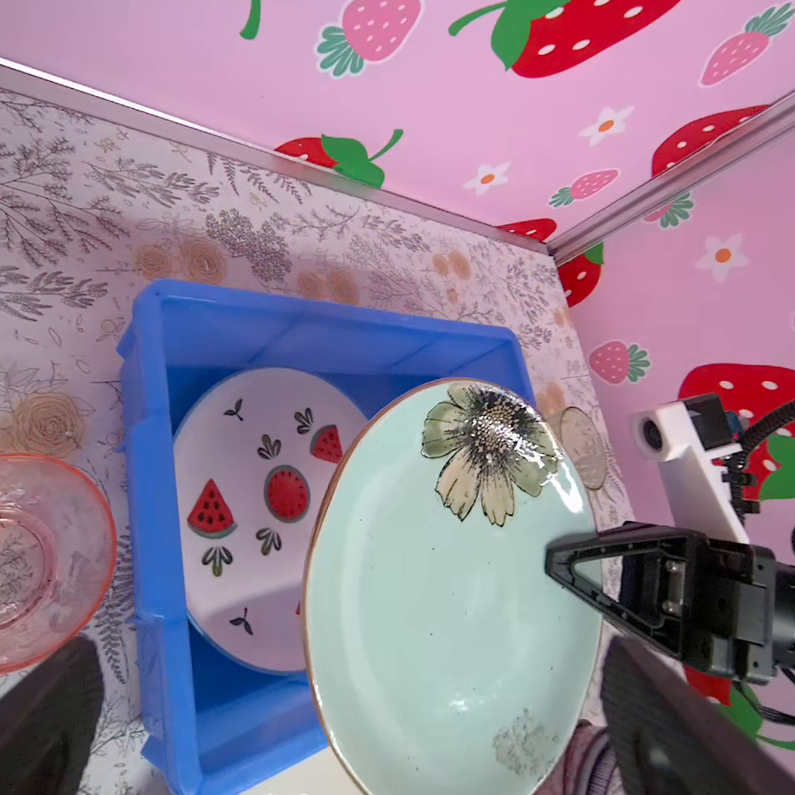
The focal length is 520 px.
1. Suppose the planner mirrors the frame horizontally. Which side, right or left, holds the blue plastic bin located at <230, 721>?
right
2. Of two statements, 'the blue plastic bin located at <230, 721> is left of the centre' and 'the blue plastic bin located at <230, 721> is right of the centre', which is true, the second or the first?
the first
